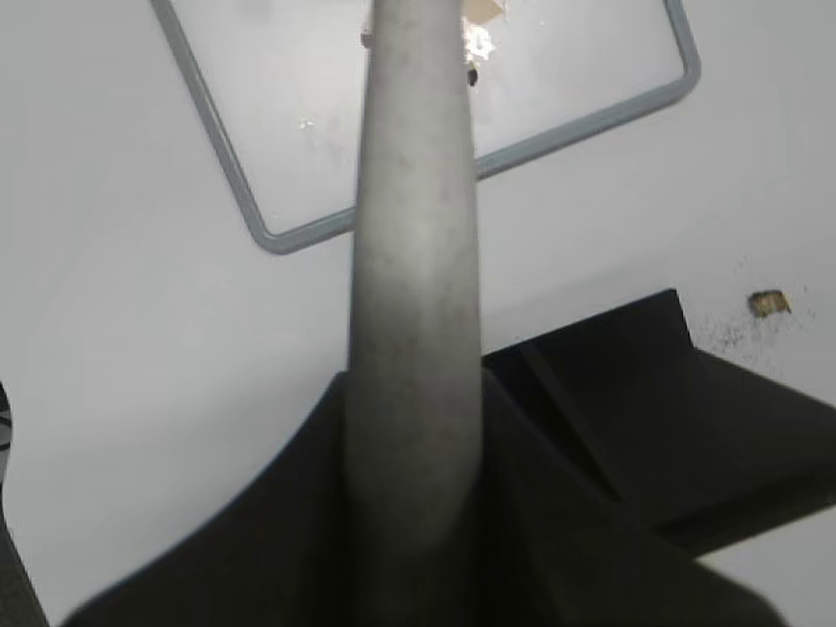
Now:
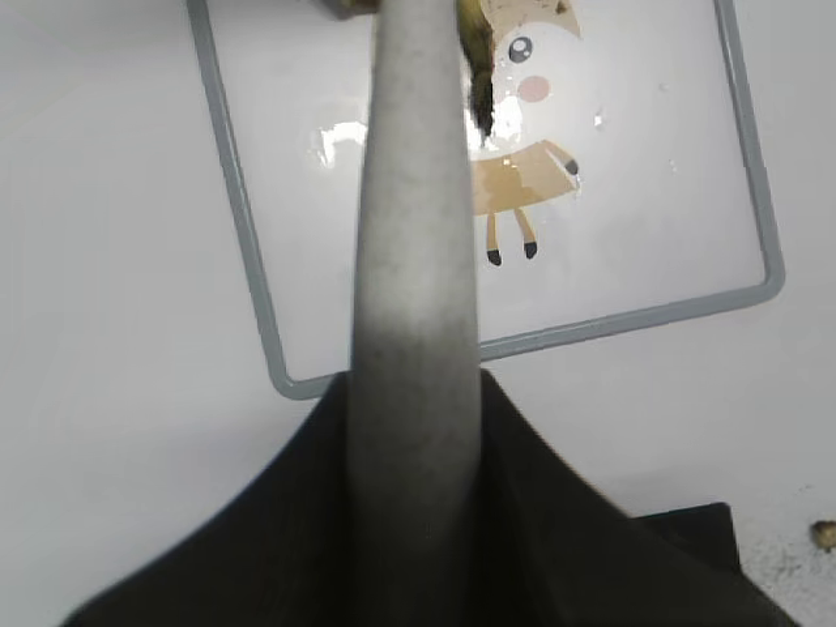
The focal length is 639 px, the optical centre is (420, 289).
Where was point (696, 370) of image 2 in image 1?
[635, 173]
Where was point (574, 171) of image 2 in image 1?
out of view
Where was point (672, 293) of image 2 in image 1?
[605, 102]
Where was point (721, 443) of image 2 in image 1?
[663, 236]
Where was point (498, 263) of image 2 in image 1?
hidden
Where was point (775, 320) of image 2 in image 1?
[699, 117]
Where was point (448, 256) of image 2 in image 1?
moved
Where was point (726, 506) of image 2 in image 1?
[674, 291]
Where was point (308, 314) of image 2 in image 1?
[272, 168]
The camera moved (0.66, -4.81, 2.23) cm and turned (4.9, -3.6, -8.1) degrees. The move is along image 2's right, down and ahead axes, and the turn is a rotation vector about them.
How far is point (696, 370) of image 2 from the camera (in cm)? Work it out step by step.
Same point in image 1: (635, 173)
Lens distortion: small
With the camera's turn undone = (635, 173) rotated by (-4.9, 3.6, 8.1) degrees = (689, 261)
Shift in y = 261 - 370 = -109 px
Pixels from centre = 261 - 289 = -28 px
Depth = (focal length * move down - pixels from centre * move ahead) / shift = (639 * (-4.81) - (-28) * 2.23) / (-109) = (-3073.59 - (-62.44)) / (-109) = -3011.15 / (-109) = 27.6 cm
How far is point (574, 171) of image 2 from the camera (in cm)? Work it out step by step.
Same point in image 1: out of view, so can't triangulate
Depth by eye: about 27.2 cm
